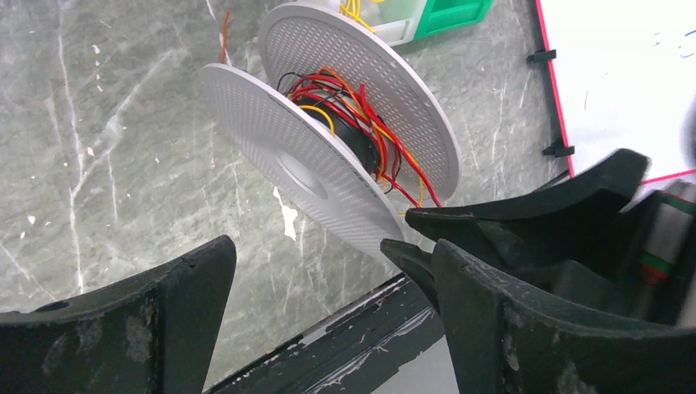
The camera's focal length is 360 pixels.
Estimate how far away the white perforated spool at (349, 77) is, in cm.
25.3
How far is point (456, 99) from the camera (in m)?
0.48
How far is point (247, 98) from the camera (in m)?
0.21
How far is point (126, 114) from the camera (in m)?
0.30
